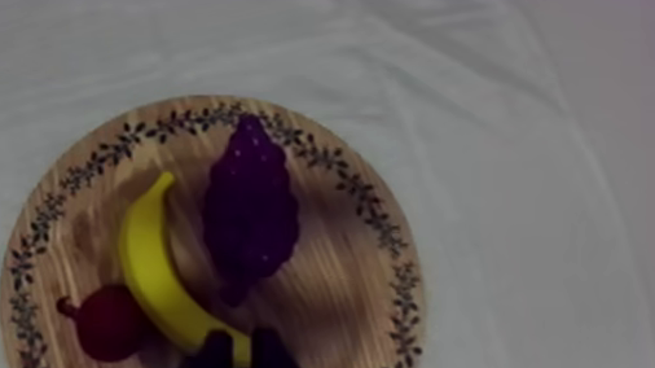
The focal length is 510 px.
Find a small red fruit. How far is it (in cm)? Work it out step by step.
Location: (113, 323)
Edge pixels: (92, 293), (130, 356)
Size in pixels = √((130 - 92)² + (356 - 293)²) = 74 px
True size ≈ 4.8 cm
Distance = focal length · true size / size in pixels = 510 · 4.8 / 74 = 33.1 cm
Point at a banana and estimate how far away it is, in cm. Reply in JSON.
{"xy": [152, 274], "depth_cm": 31.6}
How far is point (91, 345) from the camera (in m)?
0.307
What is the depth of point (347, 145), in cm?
37.2
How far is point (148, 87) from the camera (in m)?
0.378
